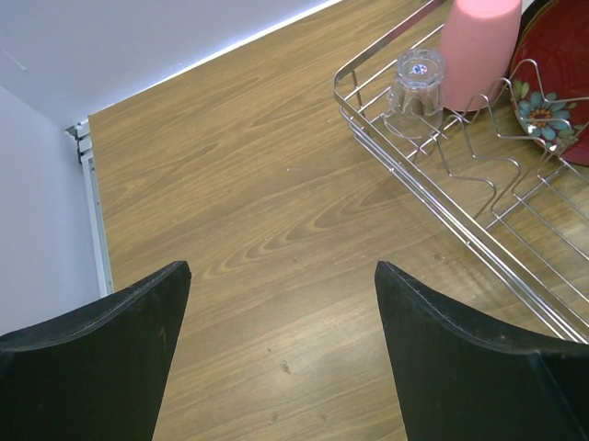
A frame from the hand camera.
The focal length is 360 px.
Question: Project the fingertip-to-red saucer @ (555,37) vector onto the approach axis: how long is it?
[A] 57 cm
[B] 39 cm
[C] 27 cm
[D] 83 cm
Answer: [C] 27 cm

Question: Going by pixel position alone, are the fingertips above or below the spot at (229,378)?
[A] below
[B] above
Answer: [B] above

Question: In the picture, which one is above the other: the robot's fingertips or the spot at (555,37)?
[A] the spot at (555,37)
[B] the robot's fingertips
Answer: [A] the spot at (555,37)

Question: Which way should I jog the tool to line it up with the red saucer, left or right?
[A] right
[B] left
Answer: [A] right

